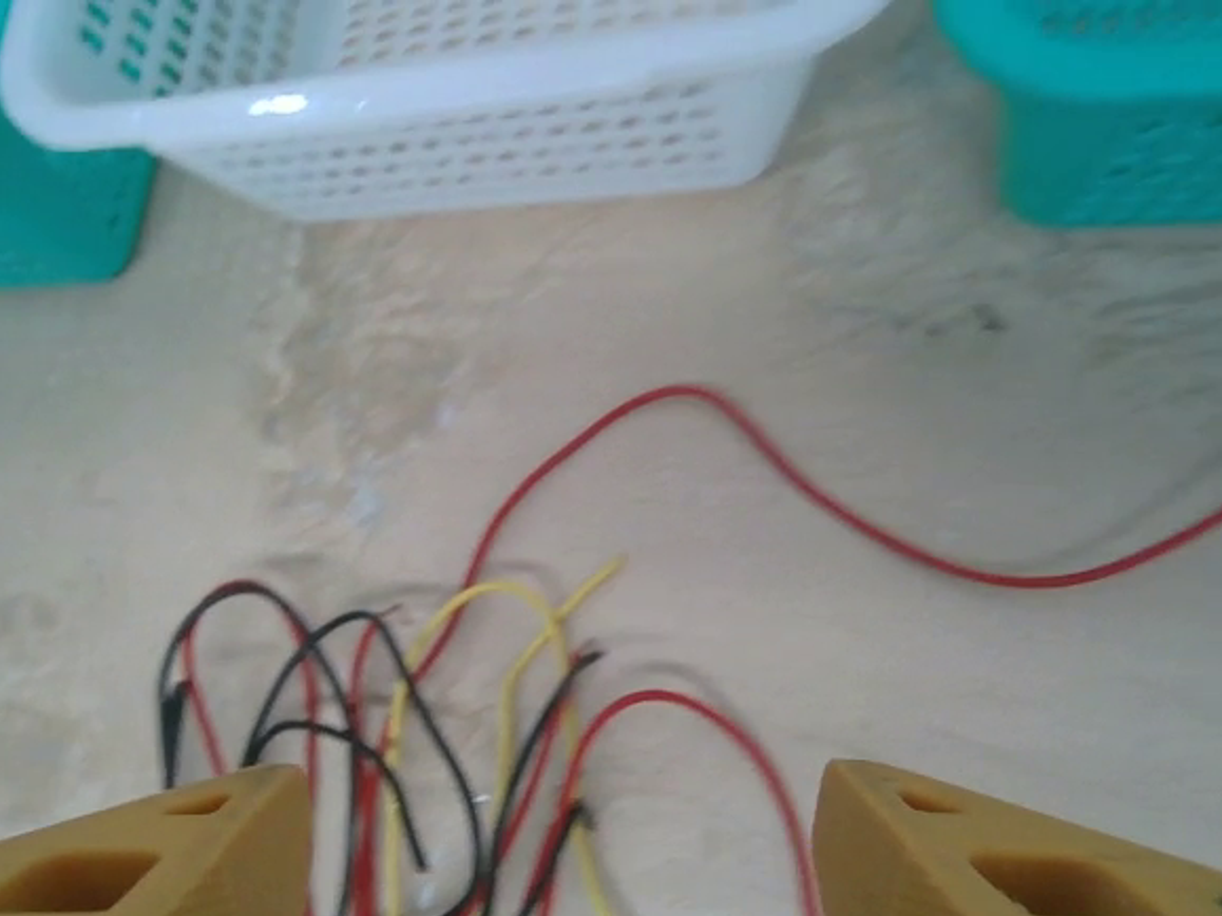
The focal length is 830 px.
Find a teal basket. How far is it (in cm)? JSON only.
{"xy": [1117, 89], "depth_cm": 16.2}
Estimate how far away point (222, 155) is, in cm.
26.0
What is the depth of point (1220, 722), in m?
0.22
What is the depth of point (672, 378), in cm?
28.3
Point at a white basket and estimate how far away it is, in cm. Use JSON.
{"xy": [330, 110], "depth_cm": 21.5}
